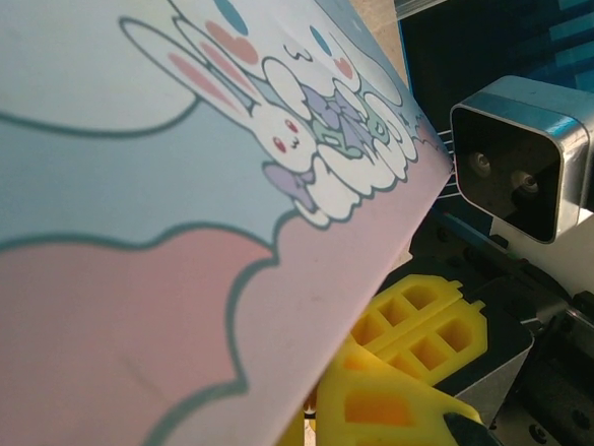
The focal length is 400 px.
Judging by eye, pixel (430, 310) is 5.3 inches from the camera.
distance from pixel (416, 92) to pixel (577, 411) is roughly 26.2 inches
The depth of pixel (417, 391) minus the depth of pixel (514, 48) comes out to -22.1 inches.
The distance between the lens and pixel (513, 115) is 4.5 inches.
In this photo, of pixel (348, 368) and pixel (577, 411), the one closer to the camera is pixel (348, 368).
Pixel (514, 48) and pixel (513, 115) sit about 25.4 inches from each other.
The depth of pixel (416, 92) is 28.0 inches.
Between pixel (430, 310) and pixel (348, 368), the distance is 2.7 inches.
